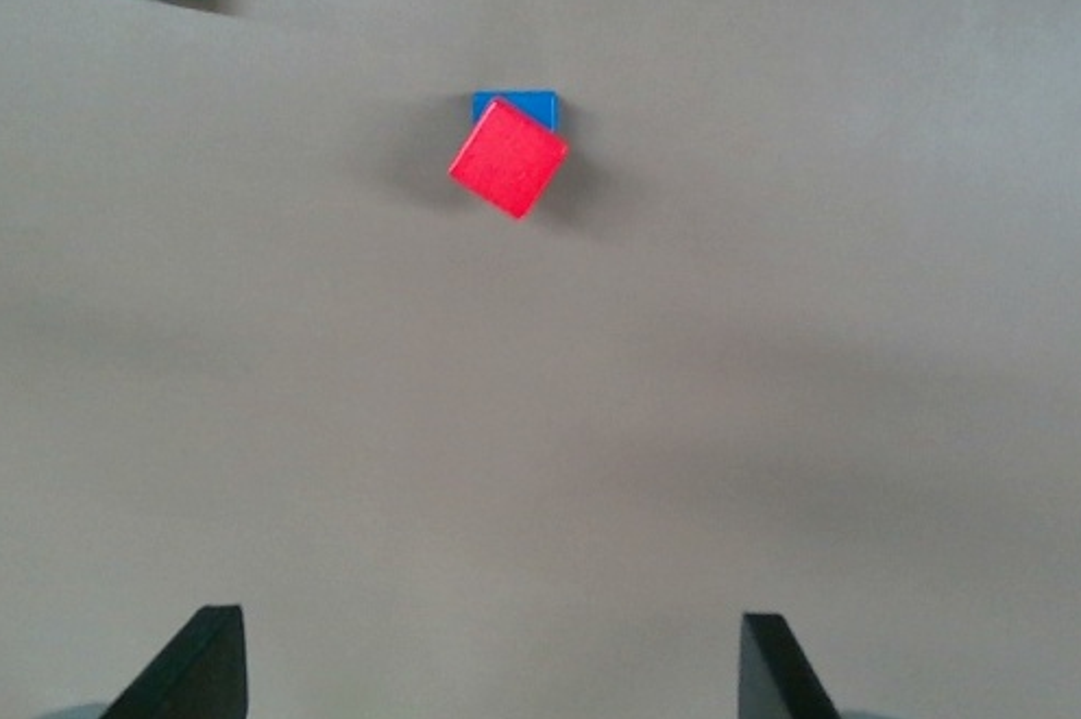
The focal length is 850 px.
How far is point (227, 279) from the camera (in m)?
0.570
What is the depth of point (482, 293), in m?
0.574
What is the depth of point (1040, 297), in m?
0.579
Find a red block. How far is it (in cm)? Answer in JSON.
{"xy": [511, 157], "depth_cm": 45.3}
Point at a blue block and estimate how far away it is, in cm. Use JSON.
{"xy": [535, 103], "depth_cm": 49.7}
